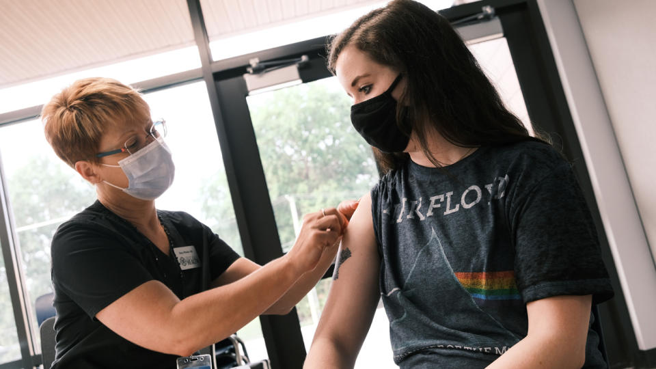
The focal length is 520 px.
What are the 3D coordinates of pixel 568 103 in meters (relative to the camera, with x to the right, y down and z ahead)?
(1.51, -0.51, 3.24)

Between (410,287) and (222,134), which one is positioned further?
(222,134)

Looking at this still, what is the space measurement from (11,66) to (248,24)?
5.60ft

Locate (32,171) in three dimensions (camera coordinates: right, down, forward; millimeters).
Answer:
(-2082, -94, 3639)

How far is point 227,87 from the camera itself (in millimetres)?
3277

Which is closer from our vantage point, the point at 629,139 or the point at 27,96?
the point at 629,139

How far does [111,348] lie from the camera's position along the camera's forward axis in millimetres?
1521

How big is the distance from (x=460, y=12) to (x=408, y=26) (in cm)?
225

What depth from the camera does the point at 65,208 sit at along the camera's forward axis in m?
3.56

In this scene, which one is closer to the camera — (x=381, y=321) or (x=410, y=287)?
(x=410, y=287)

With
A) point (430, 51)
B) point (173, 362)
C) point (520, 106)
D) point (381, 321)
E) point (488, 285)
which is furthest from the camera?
point (520, 106)

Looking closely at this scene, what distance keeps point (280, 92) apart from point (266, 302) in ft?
6.78

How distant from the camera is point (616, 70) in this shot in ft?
9.85

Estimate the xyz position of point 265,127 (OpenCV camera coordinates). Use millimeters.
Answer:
(-395, -360, 3264)

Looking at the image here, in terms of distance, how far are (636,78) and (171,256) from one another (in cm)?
258

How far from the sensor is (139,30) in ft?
11.5

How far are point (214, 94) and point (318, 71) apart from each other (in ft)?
2.18

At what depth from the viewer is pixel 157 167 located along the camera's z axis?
5.81ft

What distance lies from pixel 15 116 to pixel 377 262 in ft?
10.2

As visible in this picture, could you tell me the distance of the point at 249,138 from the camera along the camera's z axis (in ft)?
10.6

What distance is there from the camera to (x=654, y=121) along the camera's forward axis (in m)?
2.72

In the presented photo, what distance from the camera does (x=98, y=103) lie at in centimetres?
164

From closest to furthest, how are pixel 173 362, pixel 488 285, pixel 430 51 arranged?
1. pixel 488 285
2. pixel 430 51
3. pixel 173 362
